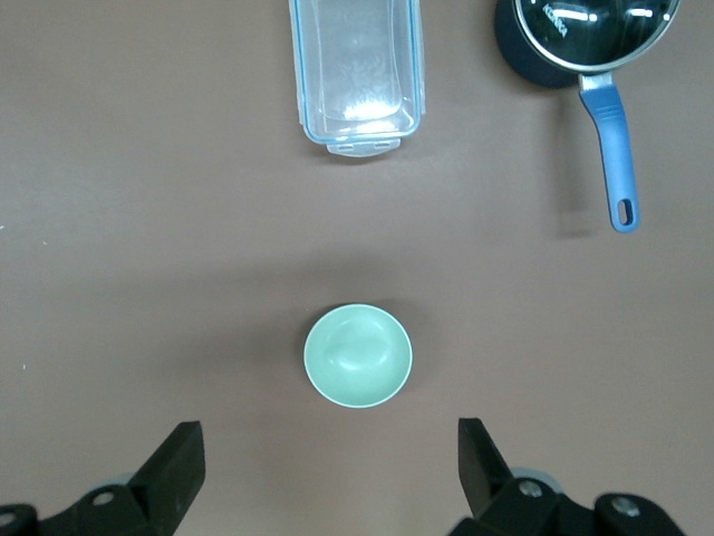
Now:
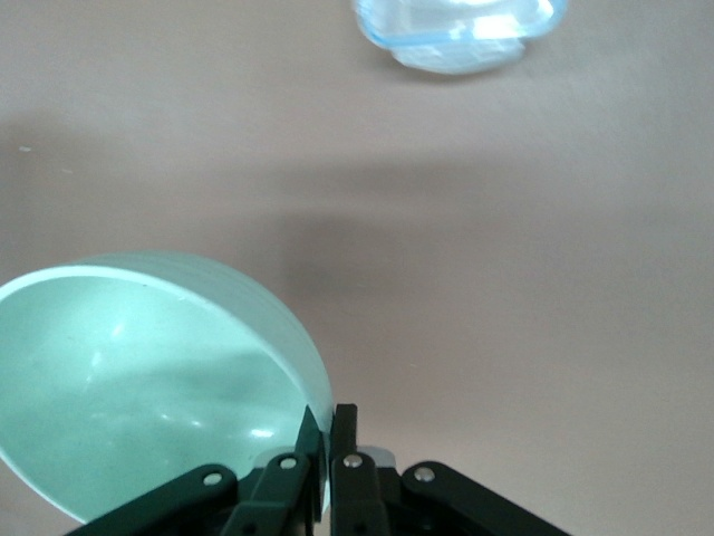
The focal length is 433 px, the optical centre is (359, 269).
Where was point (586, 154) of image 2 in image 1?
[445, 203]
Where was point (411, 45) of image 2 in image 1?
[333, 141]
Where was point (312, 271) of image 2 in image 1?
[268, 302]
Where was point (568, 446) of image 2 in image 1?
[467, 407]
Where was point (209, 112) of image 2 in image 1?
[180, 188]
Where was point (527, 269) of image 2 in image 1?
[421, 281]
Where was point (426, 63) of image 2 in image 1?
[343, 151]
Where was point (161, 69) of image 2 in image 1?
[140, 158]
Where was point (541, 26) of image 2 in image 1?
[408, 130]
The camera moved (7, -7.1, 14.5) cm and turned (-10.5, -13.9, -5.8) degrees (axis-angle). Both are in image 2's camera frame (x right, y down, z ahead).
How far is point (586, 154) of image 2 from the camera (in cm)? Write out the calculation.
Same point in image 1: (445, 203)
Lens distortion: small
Corrected for the turn = (445, 203) rotated by (10.5, 13.9, 5.8) degrees = (581, 125)
Shift in y = 125 - 154 = -29 px
Pixels from centre = 125 - 269 = -144 px
Depth = (focal length * move down - pixels from centre * move ahead) / shift = (433 * (-7.1) - (-144) * 14.5) / (-29) = (-3074.3 - (-2088)) / (-29) = -986.3 / (-29) = 34.0 cm
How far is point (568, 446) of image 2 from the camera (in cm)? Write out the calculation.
Same point in image 1: (467, 407)
Lens distortion: small
Corrected for the turn = (467, 407) rotated by (10.5, 13.9, 5.8) degrees = (569, 348)
Shift in y = 348 - 446 = -98 px
Pixels from centre = 348 - 269 = 79 px
Depth = (focal length * move down - pixels from centre * move ahead) / shift = (433 * (-7.1) - 79 * 14.5) / (-98) = (-3074.3 - 1145.5) / (-98) = -4219.8 / (-98) = 43.1 cm
